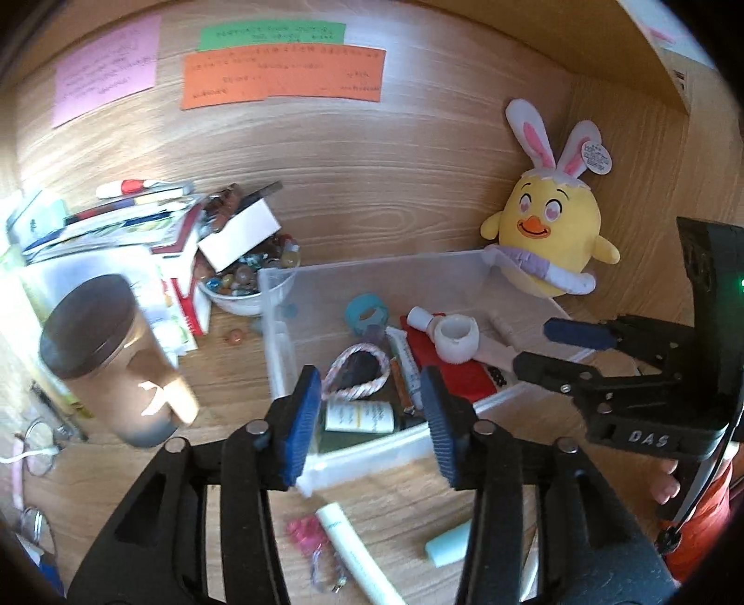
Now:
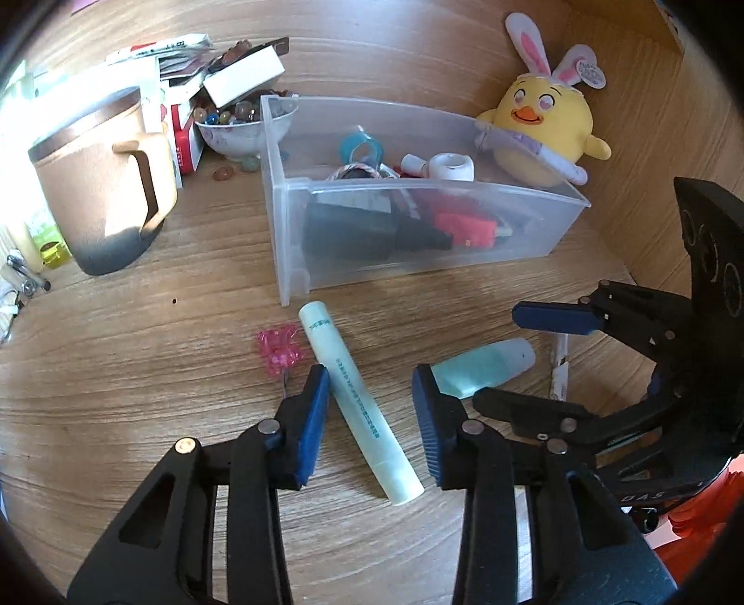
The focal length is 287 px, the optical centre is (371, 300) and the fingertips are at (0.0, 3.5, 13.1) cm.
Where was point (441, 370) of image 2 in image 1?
[439, 541]
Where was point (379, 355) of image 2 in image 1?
[385, 534]
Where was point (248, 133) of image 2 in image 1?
[252, 302]
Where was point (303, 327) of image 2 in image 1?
[322, 525]
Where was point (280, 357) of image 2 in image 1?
[307, 539]
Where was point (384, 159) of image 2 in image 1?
[390, 320]
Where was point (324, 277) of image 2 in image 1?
[338, 471]
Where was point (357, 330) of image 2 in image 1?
[368, 516]
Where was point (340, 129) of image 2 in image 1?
[344, 291]
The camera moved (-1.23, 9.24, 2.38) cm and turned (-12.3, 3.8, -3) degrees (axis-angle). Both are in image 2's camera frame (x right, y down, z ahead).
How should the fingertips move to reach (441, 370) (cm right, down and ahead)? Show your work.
In image 1: (439, 541)
Lens distortion: too large to triangulate
Estimated depth: about 14.0 cm
Right of the camera: about 3.6 cm
Down from the camera: about 3.6 cm
From the fingertips = (right, down, depth) - fingertips = (3.6, 3.6, 14.0) - (0.0, 3.5, 13.1) = (3.6, 0.1, 0.9) cm
Is that point where the fingertips would close? maybe
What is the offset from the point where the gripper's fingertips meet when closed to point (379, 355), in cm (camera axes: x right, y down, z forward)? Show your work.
In image 1: (385, 534)
Lens distortion: too large to triangulate
Estimated depth: about 15.0 cm
Right of the camera = (x - centre x) * depth / focal length = (379 - 371) * 15.0 / 287 = 0.4 cm
Down from the camera = (y - centre y) * depth / focal length = (355 - 300) * 15.0 / 287 = 2.9 cm
From the fingertips = (right, down, depth) - fingertips = (0.4, 2.9, 15.0) - (0.0, 3.5, 13.1) = (0.4, -0.6, 1.9) cm
Is that point where the fingertips would close? no
